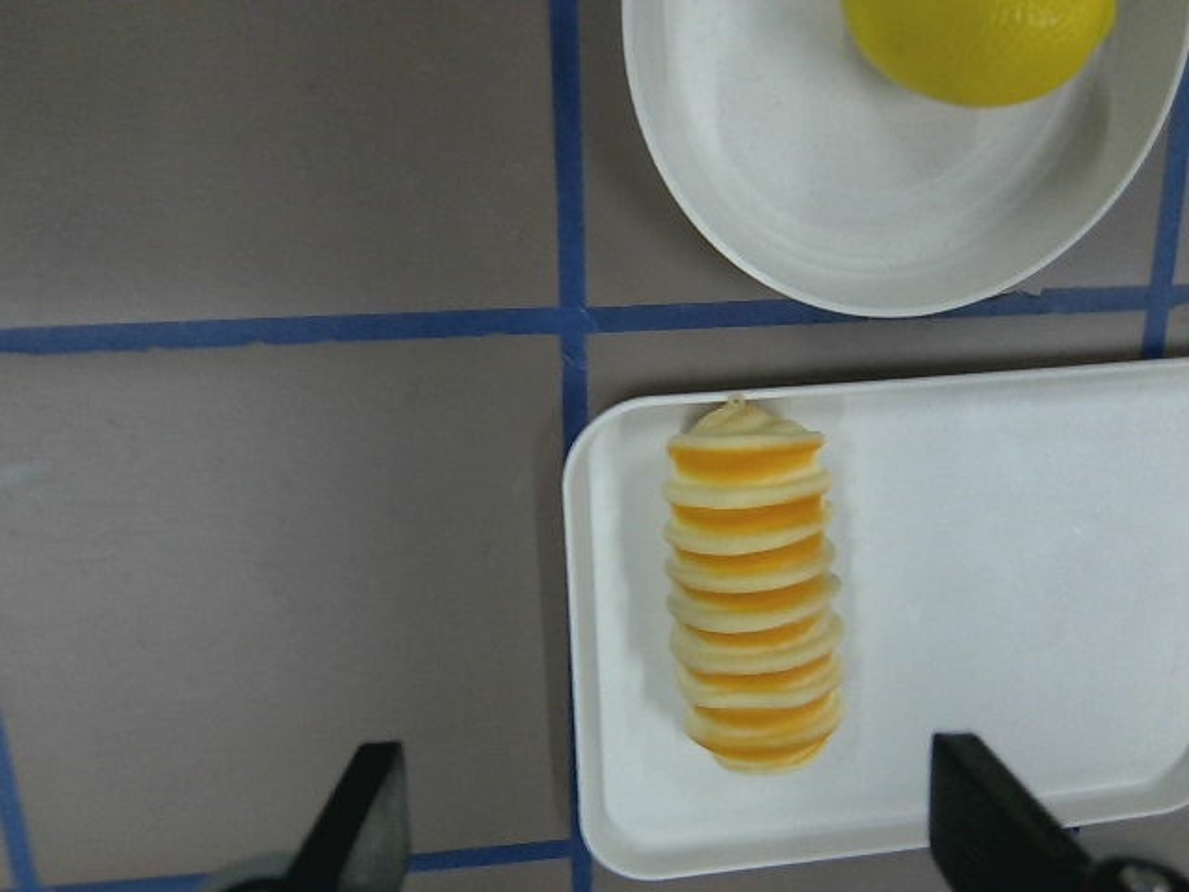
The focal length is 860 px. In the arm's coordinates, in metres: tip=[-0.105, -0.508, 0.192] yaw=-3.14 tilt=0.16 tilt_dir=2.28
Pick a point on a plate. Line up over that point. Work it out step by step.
Plate: at (864, 196)
Where the gripper would land: (581, 496)
Error right in the picture ≈ 0.108 m
Error up in the picture ≈ 0.114 m
Picture right, in the arm's axes = (cos(yaw), sin(yaw)) = (cos(-3.14), sin(-3.14)) = (-1.000, -0.002)
Picture up, in the arm's axes = (-sin(yaw), cos(yaw)) = (0.002, -1.000)
Move = error right × picture right + error up × picture up = 0.108 × (-1.000, -0.002) + 0.114 × (0.002, -1.000) = (-0.108, -0.114) m
Target = tip + move = (-0.105, -0.508) + (-0.108, -0.114) = (-0.213, -0.622) m
Length of the move = √((-0.108)² + (-0.114)²) = 0.157 m
Lined up before moving (within 0.02 m)? 0.157 ≥ 0.02, so no
